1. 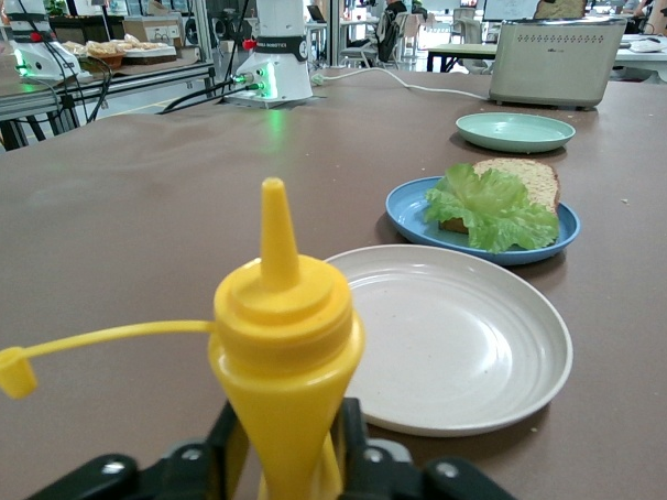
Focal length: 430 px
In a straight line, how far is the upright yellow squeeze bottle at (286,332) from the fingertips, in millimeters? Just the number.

73

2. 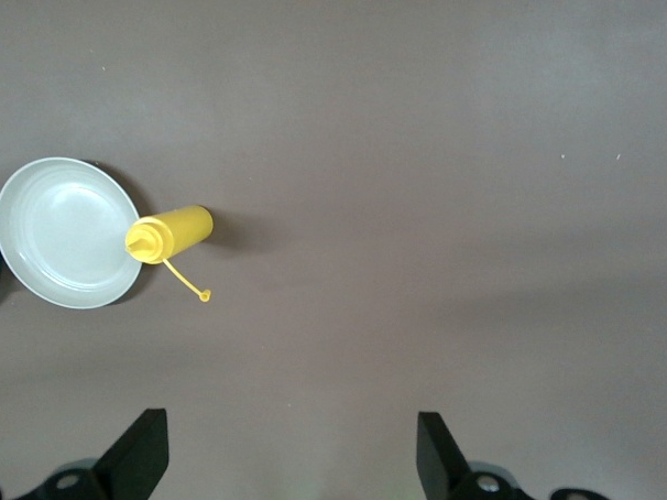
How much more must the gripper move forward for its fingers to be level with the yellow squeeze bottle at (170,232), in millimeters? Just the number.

293

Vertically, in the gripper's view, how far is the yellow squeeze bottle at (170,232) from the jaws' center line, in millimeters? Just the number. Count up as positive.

+61

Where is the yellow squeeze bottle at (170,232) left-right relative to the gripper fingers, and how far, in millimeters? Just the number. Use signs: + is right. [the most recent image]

-148

